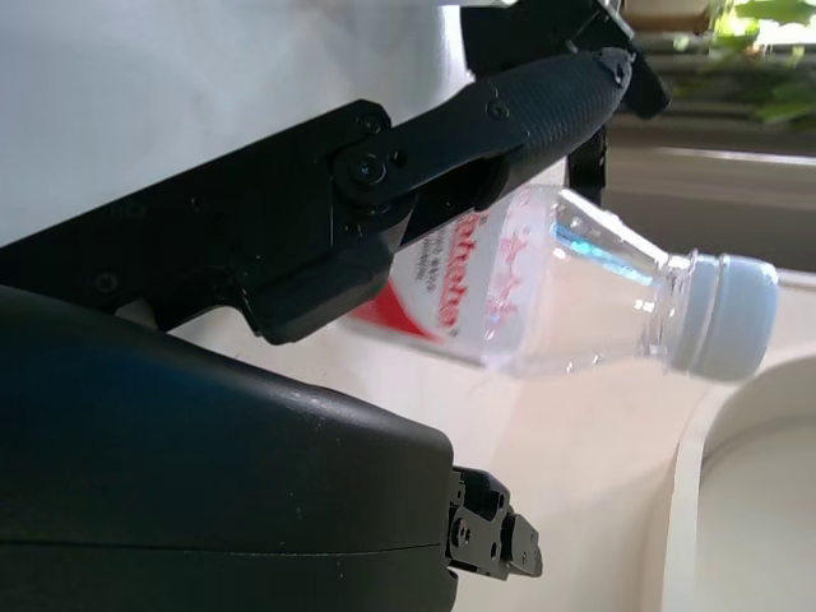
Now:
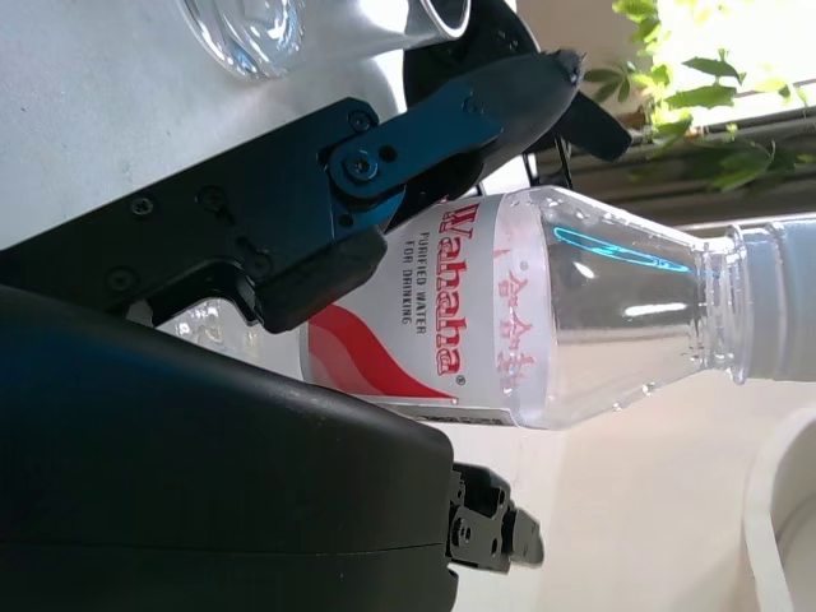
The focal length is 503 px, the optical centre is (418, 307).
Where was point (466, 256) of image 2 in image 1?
[477, 237]
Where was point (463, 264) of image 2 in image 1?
[473, 243]
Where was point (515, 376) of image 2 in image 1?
[497, 337]
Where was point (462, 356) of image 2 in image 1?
[458, 315]
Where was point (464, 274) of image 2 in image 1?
[473, 252]
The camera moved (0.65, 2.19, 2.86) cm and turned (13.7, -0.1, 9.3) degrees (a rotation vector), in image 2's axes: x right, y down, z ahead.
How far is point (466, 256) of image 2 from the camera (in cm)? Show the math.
Same point in image 1: (477, 237)
Lens distortion: small
With the camera's turn undone = (477, 237) rotated by (-13.7, 0.1, -9.3) degrees = (475, 349)
Disparity in y = 349 - 256 = 93 px
Pixels from centre = 349 - 307 = 42 px
Depth = (focal length * move down - pixels from centre * move ahead) / disparity = (503 * 2.19 - 42 * 2.86) / 93 = (1101.57 - 120.12) / 93 = 981.45 / 93 = 10.6 cm
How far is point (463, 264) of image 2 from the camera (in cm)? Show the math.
Same point in image 1: (473, 243)
Lens distortion: small
With the camera's turn undone = (473, 243) rotated by (-13.7, 0.1, -9.3) degrees = (472, 355)
Disparity in y = 355 - 264 = 91 px
Pixels from centre = 355 - 307 = 48 px
Depth = (focal length * move down - pixels from centre * move ahead) / disparity = (503 * 2.19 - 48 * 2.86) / 91 = (1101.57 - 137.28) / 91 = 964.29 / 91 = 10.6 cm
